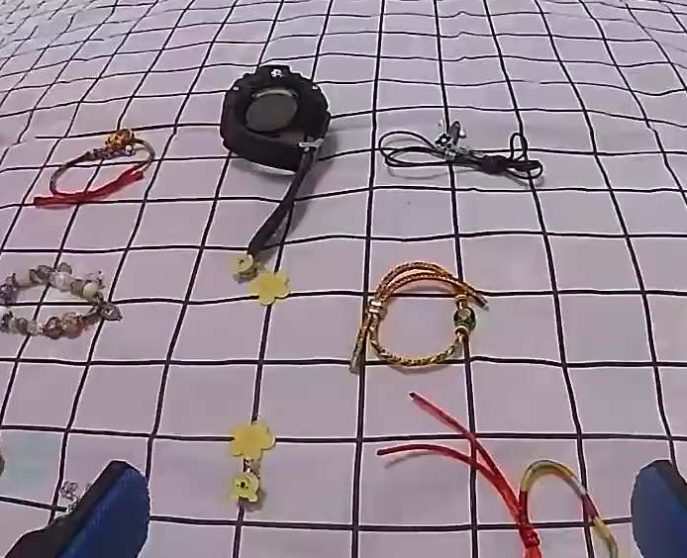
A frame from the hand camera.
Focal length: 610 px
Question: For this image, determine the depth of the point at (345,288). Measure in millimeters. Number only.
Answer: 301

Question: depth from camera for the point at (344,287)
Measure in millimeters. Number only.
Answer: 301

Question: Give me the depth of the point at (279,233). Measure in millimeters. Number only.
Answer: 336

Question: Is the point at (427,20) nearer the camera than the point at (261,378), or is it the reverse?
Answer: point at (261,378)

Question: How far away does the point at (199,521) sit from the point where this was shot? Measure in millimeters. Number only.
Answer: 232

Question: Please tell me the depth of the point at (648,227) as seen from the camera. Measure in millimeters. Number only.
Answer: 310

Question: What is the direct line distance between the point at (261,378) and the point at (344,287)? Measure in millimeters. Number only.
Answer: 62

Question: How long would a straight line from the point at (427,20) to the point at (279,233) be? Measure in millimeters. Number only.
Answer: 269

